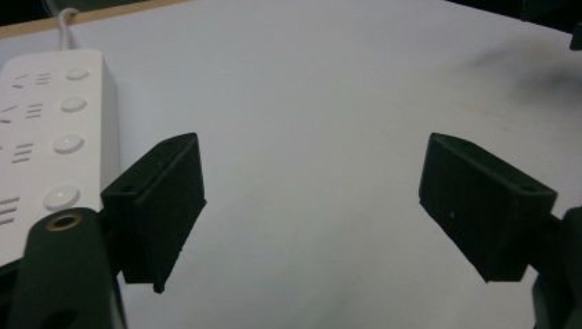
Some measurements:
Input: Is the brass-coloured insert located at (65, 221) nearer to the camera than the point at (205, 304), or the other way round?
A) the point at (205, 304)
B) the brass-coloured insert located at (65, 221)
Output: B) the brass-coloured insert located at (65, 221)
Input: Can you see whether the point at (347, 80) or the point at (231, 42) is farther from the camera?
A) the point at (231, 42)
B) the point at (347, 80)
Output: A) the point at (231, 42)
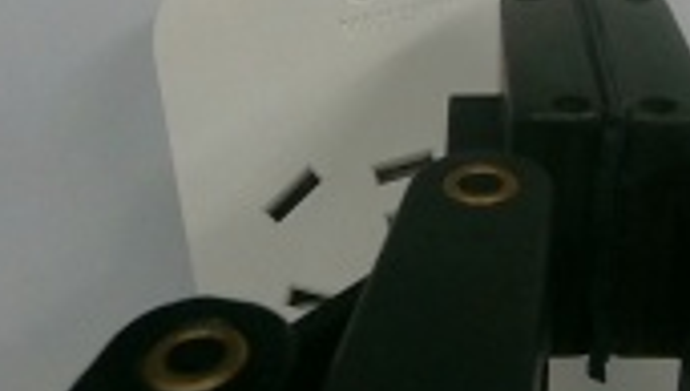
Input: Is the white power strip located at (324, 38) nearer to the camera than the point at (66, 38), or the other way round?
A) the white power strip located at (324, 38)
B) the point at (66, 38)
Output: A) the white power strip located at (324, 38)
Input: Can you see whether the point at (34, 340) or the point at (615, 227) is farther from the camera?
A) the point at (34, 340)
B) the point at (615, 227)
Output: A) the point at (34, 340)
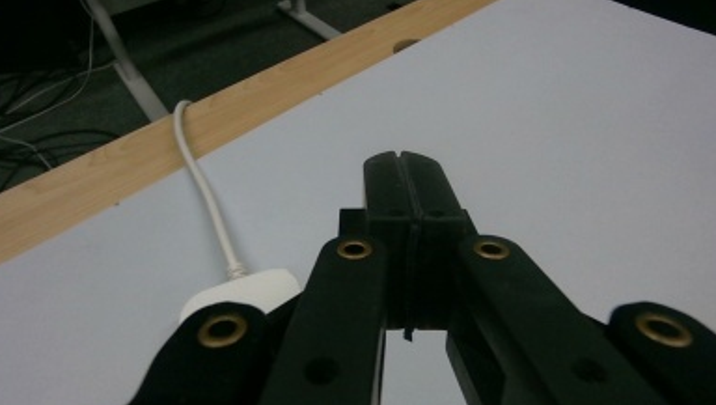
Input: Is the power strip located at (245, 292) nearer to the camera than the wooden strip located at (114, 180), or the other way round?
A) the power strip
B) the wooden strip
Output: A) the power strip
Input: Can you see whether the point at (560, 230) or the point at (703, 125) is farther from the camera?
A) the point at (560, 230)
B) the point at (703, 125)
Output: B) the point at (703, 125)
